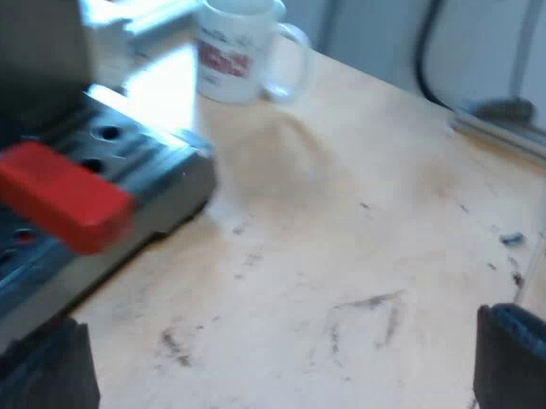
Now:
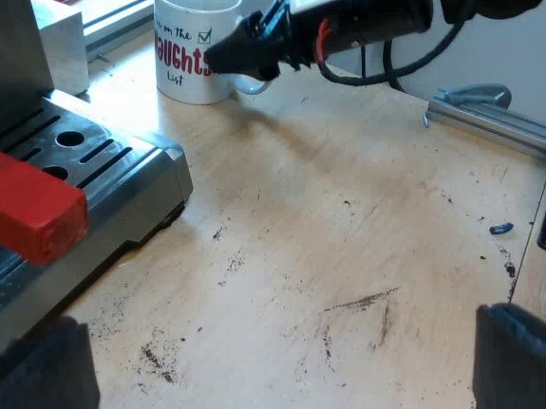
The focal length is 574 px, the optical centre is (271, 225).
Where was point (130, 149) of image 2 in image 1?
[164, 146]
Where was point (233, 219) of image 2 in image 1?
[254, 216]
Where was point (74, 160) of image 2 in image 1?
[111, 154]
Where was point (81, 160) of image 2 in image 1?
[117, 154]
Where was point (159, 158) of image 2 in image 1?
[190, 156]
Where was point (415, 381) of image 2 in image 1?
[415, 380]
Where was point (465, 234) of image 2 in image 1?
[477, 243]
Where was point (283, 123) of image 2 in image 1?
[310, 125]
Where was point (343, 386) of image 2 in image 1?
[347, 380]
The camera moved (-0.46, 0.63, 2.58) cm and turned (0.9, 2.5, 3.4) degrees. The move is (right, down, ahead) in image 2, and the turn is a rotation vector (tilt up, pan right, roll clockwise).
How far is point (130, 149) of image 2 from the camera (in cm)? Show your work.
Same point in image 1: (164, 146)
Lens distortion: small
Without the rotation = (164, 146) rotated by (-0.9, -2.5, -3.4) degrees = (134, 162)
Disparity in y = 162 - 149 = 13 px
Pixels from centre = 162 - 225 = -63 px
Depth = (focal length · move down - pixels from centre · move ahead) / disparity = (574 · 0.63 - (-63) · 2.58) / 13 = (361.62 - (-162.54)) / 13 = 524.16 / 13 = 40.3 cm
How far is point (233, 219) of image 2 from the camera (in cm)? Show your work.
Same point in image 1: (254, 216)
Lens distortion: small
Without the rotation = (254, 216) rotated by (-0.9, -2.5, -3.4) degrees = (229, 227)
Disparity in y = 227 - 219 = 8 px, too small to triangulate
Estimated depth ≈ 45.3 cm
